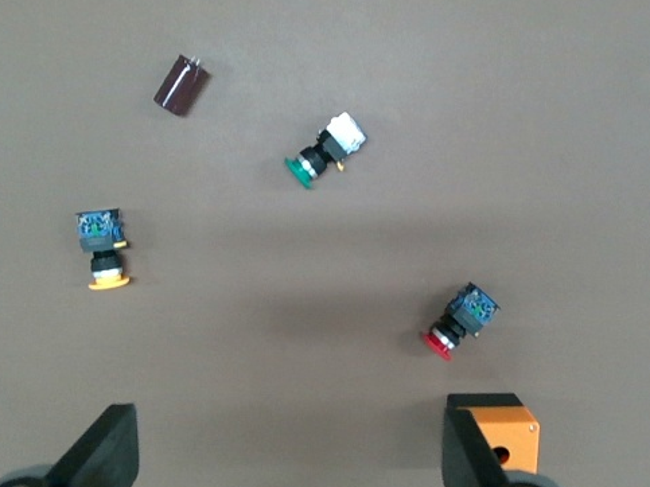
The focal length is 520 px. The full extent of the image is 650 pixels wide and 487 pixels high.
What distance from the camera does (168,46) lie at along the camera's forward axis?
501 millimetres

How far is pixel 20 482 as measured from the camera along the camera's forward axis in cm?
12.0

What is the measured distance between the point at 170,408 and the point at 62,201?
0.249 metres

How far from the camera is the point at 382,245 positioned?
21.22 inches

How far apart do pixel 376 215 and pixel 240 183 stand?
142 mm

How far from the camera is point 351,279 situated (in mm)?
546

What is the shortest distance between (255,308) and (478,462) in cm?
44.7

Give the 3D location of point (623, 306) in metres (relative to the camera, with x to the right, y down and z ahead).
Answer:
(0.319, 0.067, 0.551)

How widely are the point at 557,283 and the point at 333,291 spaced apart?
0.237m

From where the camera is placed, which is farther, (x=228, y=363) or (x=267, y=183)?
(x=228, y=363)

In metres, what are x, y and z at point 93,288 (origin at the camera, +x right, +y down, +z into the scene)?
(-0.228, 0.044, 0.514)

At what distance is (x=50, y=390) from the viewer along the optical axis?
57.1 cm

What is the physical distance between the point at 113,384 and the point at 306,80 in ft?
1.257

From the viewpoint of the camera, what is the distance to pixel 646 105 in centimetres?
51.1

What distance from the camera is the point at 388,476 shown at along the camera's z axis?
0.591m

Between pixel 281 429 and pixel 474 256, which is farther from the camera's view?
pixel 281 429

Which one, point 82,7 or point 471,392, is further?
point 471,392

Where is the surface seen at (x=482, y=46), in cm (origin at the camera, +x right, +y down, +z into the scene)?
(15.4, -19.3, 50.0)

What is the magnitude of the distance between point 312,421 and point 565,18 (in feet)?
1.609

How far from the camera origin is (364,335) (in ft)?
1.831

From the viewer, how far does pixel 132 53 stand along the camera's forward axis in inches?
19.76
